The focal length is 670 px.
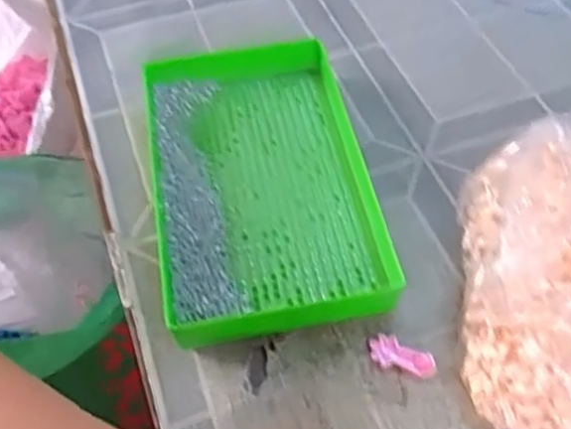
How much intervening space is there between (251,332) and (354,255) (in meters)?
0.09

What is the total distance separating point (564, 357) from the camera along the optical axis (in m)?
0.38

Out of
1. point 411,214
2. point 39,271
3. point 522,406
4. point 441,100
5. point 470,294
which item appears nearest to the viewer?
point 522,406

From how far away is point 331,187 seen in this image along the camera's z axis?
0.49 meters

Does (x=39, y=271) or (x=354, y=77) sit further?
(x=39, y=271)

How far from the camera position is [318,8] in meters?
0.64

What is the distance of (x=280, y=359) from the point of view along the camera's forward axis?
1.373 ft

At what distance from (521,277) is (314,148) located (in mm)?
184

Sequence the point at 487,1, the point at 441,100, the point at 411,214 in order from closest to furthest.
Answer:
the point at 411,214
the point at 441,100
the point at 487,1

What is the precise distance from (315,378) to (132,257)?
156 mm

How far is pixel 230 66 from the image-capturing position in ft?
1.80

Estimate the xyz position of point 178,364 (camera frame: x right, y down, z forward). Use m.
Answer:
(-0.067, 0.095, 0.422)

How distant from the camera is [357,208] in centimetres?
48.2

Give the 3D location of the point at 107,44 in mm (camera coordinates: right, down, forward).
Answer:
(-164, -157, 617)

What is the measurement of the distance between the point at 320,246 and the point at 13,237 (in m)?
0.54

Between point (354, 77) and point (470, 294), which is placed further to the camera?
point (354, 77)

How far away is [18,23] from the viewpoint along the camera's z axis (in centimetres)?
105.2

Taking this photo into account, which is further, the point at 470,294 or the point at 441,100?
the point at 441,100

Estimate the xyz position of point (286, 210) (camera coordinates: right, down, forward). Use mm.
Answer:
(1, -3, 474)

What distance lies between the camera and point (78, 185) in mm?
715

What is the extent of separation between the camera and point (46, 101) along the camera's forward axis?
797 mm

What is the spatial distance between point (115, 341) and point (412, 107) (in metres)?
0.42

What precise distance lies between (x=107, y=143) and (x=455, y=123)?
0.28 m
